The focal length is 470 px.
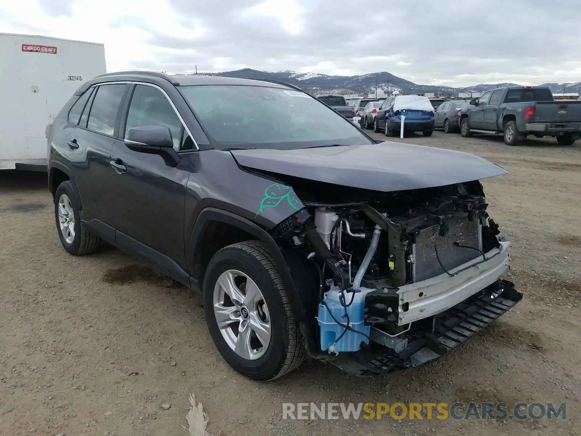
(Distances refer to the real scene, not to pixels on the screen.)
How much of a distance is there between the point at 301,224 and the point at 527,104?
14.0m

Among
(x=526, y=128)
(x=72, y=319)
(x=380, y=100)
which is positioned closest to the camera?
(x=72, y=319)

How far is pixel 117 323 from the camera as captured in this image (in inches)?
147

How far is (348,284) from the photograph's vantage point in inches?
98.6

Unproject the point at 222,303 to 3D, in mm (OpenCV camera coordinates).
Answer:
(-453, 571, 3096)

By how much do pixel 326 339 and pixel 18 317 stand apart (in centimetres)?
276

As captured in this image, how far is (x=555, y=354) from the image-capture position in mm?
3254

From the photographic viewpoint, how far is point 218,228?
3.07m

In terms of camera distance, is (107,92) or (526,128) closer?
(107,92)

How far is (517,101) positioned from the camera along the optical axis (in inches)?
607

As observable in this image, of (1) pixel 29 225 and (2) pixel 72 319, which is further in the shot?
(1) pixel 29 225

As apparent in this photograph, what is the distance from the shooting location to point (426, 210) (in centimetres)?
281

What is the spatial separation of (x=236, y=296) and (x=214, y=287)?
0.70 feet

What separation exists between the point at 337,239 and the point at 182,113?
5.03ft

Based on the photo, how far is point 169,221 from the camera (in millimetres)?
3359

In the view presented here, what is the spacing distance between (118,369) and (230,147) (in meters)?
1.66

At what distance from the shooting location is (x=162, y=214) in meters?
3.41

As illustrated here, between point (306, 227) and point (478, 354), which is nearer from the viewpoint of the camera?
point (306, 227)

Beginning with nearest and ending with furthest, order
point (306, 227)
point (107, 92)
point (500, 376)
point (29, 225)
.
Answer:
point (306, 227)
point (500, 376)
point (107, 92)
point (29, 225)

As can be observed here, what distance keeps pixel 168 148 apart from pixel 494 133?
63.1ft

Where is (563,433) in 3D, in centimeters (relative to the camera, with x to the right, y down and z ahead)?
(148, 117, 253)

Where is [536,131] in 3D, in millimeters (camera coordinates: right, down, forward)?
(7413, -2613, 14055)

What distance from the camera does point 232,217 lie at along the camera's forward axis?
279cm
